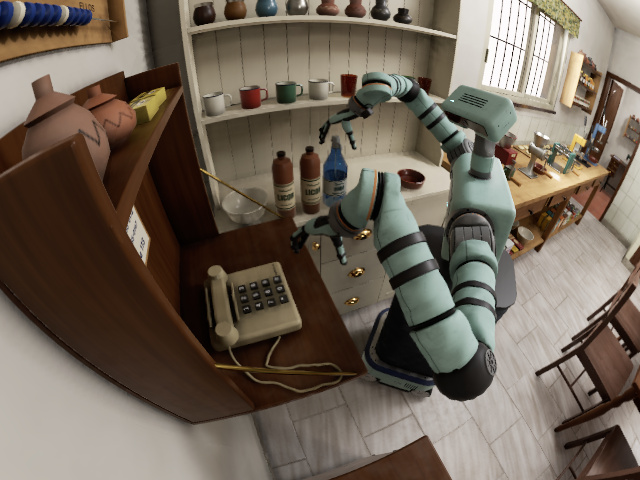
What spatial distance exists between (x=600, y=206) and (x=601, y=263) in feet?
6.397

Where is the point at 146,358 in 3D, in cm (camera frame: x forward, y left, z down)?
(24.1, 19.4, 13.3)

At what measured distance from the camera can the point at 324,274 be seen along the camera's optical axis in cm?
130.1

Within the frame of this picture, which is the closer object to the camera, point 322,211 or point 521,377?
point 322,211

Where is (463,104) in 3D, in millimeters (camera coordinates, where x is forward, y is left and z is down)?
(519, -335, -316)

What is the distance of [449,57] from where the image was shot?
1.010m

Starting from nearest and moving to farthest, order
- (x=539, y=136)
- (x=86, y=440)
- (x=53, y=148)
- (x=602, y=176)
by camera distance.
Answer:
(x=53, y=148), (x=86, y=440), (x=539, y=136), (x=602, y=176)

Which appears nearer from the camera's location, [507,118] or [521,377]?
[507,118]

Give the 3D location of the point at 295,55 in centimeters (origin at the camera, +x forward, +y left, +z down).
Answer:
(95.8, 10.3, -77.4)

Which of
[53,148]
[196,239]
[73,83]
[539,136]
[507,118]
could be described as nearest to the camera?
[53,148]

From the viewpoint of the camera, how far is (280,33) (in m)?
0.871

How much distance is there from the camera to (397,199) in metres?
0.355

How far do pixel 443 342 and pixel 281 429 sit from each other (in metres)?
1.288

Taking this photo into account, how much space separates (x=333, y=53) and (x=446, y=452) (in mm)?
2044

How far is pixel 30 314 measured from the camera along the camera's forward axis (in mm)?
143

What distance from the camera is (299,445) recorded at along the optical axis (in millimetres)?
1112

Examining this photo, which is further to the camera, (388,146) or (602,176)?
(602,176)

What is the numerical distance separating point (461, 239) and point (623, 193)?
4.283m

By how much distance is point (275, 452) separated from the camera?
1.078 m

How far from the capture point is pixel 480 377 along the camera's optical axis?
272 millimetres

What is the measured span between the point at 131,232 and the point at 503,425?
1922mm

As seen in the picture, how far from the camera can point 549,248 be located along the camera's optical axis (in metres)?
2.136

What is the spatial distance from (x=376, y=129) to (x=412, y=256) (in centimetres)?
119.9
